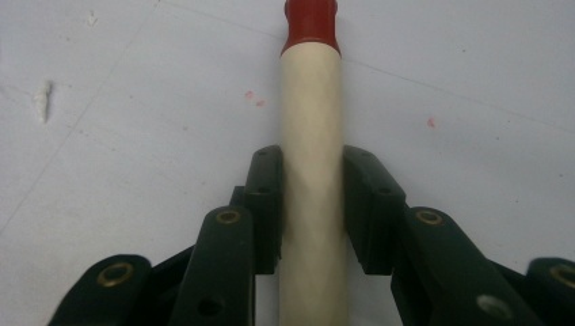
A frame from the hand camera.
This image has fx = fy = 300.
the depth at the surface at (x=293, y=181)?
roughly 8.7 cm

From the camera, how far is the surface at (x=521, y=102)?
roughly 12.7 cm

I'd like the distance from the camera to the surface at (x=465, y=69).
roughly 13.2 cm

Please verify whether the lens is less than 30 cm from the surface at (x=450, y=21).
yes

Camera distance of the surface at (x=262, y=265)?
roughly 7.7 cm

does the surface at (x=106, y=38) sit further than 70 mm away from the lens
yes

